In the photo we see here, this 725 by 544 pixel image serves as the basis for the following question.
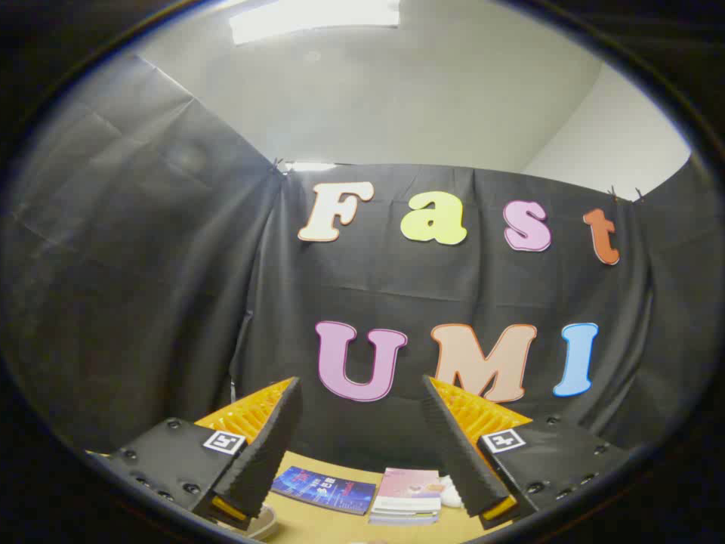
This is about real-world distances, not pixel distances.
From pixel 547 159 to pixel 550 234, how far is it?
1538 mm

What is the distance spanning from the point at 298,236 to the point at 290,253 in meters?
0.087

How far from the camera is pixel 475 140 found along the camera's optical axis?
1.743m

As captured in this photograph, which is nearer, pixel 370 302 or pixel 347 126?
pixel 370 302

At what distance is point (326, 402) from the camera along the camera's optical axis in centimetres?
77.5

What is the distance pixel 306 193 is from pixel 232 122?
167.0 cm

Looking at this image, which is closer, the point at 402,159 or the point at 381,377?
the point at 381,377

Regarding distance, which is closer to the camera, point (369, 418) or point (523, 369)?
point (523, 369)

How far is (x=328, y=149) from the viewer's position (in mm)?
2113

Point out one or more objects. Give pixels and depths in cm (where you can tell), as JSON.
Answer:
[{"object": "pale room wall", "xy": [605, 136]}, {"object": "desk", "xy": [333, 525]}, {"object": "bright light panel", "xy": [314, 19]}, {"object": "pink cover", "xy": [407, 489]}, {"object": "dark blue booklet", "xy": [324, 489]}, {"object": "plain pale ceiling", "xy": [371, 98], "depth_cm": 147.9}]

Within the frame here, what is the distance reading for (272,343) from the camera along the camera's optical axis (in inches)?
34.56

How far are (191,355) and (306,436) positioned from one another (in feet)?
1.808

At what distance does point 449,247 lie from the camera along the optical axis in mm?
802

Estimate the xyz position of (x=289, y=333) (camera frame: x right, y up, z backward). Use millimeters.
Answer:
(-278, -265, -883)

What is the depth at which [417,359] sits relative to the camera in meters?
0.733

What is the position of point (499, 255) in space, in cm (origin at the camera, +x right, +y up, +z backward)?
(45.5, 6.6, -73.4)

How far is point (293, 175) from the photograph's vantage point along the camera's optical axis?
111.2 centimetres

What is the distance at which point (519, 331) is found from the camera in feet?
2.133
